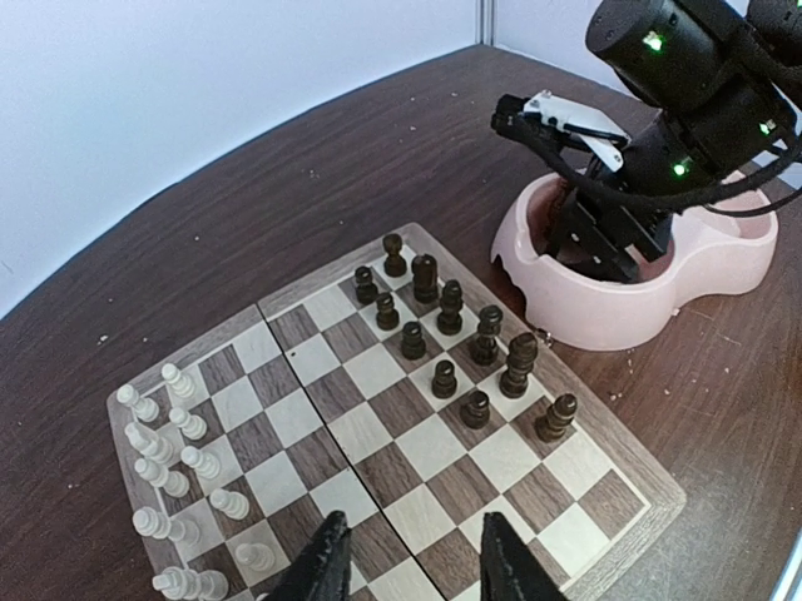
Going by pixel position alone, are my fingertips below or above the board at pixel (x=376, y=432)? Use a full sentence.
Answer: The fingertips appear below the board at pixel (x=376, y=432) in the camera image.
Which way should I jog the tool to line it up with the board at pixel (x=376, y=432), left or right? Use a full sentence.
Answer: Horizontally, the board at pixel (x=376, y=432) is offset from the gripper to the left.
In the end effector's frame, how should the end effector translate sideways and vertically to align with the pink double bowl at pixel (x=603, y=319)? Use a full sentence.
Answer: The gripper should go 12.6 centimeters to the right and 2.7 centimeters down.
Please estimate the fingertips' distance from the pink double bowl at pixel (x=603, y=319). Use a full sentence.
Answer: The gap between the jaw tips and the pink double bowl at pixel (x=603, y=319) is about 21.8 centimeters.
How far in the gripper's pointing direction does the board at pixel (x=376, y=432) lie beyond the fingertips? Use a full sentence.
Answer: To be level with the board at pixel (x=376, y=432), the gripper must still advance 12.4 centimeters.
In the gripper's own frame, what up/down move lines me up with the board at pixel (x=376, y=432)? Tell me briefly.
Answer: Move 7.4 centimeters down.
